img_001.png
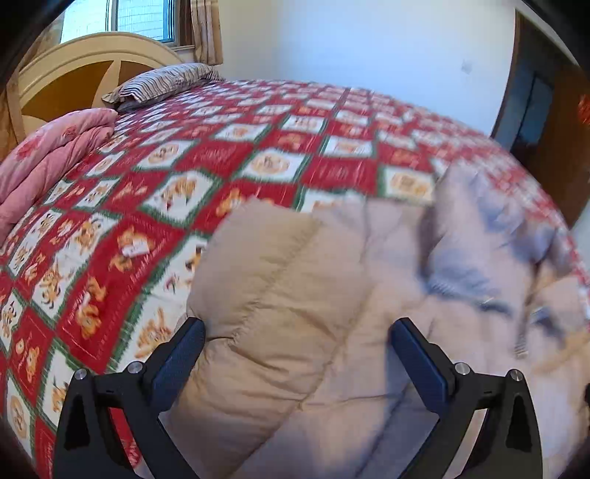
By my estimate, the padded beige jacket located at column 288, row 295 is 10.7cm from the camera.
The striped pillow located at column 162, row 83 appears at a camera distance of 65.5cm.
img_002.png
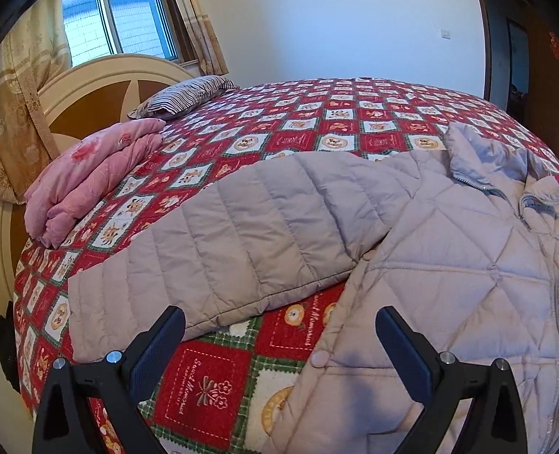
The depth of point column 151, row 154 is 61.1cm.
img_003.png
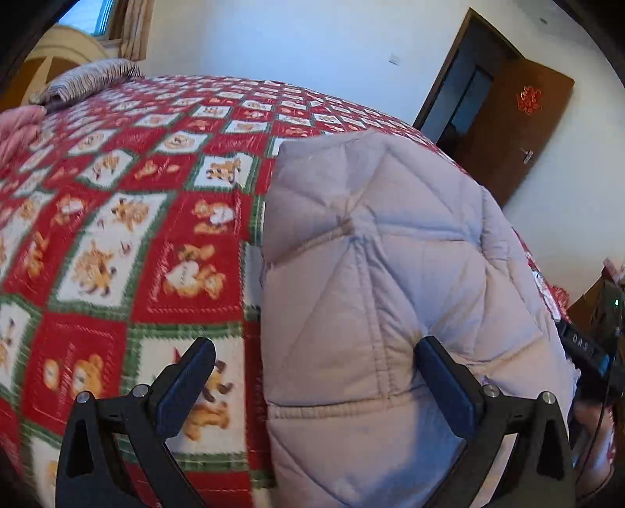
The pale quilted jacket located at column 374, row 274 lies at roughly 10.4cm from the camera.
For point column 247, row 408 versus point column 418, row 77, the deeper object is point column 418, row 77.
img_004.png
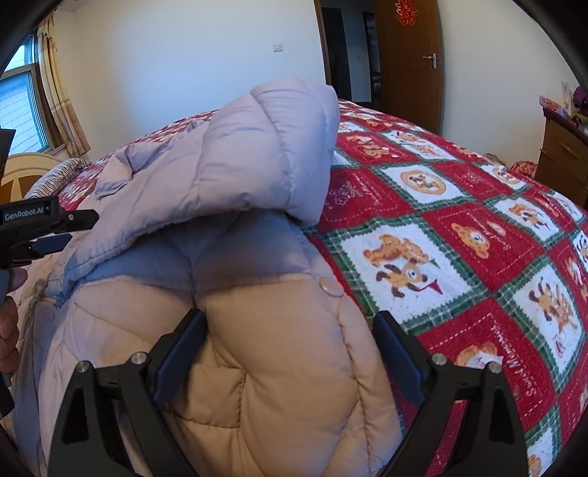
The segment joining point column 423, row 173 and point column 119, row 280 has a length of 30.6cm.
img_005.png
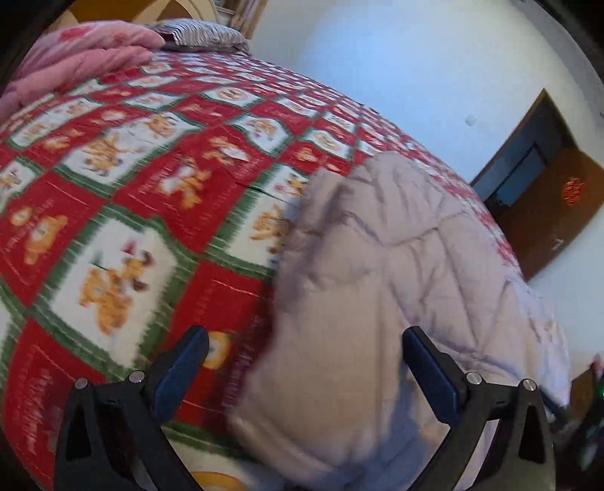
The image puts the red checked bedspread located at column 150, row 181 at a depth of 14.1cm.
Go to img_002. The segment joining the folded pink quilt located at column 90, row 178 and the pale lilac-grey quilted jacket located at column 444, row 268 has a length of 72.1cm.
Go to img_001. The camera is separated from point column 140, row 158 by 30.3cm.
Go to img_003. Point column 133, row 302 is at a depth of 13.6cm.
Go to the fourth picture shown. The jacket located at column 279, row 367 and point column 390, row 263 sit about 10.2cm from each other.
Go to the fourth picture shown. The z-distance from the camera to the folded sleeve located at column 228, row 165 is 9.7cm.
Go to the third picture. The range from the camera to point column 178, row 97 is 45.7cm.
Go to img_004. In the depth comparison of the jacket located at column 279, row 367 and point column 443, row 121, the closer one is the jacket located at column 279, row 367.
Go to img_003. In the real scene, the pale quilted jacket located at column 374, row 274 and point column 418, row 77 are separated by 236.7cm, point to point.
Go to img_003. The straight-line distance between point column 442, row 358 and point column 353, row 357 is 3.6cm.
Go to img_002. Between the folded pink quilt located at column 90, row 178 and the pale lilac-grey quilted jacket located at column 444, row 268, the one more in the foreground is the pale lilac-grey quilted jacket.
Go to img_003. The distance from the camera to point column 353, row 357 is 9.2cm.
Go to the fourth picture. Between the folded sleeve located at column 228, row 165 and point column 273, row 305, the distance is 6.7cm.
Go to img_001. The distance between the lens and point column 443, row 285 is 13.7cm.
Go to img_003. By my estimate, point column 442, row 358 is 8.1cm from the camera.
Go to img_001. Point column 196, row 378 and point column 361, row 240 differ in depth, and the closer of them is point column 196, row 378.
